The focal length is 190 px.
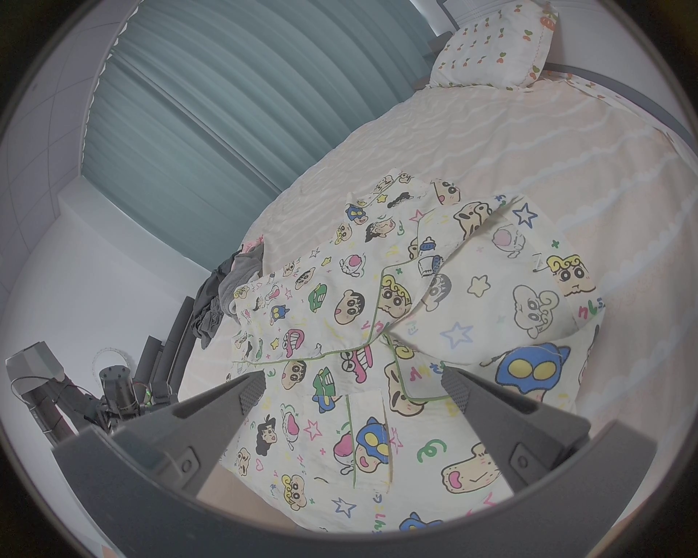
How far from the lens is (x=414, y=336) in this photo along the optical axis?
175 mm

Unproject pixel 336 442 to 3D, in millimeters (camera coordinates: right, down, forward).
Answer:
(-13, 168, 156)

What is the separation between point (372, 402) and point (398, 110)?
3.627 feet

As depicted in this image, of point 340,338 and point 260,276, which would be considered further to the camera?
point 260,276

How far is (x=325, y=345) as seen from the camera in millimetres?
224

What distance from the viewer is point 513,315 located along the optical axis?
0.115m

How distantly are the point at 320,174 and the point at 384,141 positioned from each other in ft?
1.270

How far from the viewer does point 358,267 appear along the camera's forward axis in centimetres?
26.8

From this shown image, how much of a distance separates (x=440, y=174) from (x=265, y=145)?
1491 millimetres

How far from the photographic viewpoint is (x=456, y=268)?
0.583 ft

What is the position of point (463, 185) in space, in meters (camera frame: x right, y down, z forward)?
(0.158, -0.129, 0.219)

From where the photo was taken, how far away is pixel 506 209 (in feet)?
0.514

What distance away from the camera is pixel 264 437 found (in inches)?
8.28

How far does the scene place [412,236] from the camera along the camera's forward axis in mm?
231

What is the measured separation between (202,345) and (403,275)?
83.5 centimetres

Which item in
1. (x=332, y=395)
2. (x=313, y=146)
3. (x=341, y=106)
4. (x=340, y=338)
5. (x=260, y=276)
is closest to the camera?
(x=332, y=395)

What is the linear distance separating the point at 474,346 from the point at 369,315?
119 mm

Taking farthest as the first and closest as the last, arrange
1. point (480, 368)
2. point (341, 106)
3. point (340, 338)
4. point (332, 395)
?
point (341, 106)
point (340, 338)
point (332, 395)
point (480, 368)

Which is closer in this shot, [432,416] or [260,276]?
[432,416]

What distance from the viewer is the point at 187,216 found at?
1571 millimetres

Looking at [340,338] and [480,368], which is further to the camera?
[340,338]

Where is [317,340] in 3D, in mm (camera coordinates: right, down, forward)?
(-43, 83, 249)

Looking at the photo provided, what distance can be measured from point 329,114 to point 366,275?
4.699ft
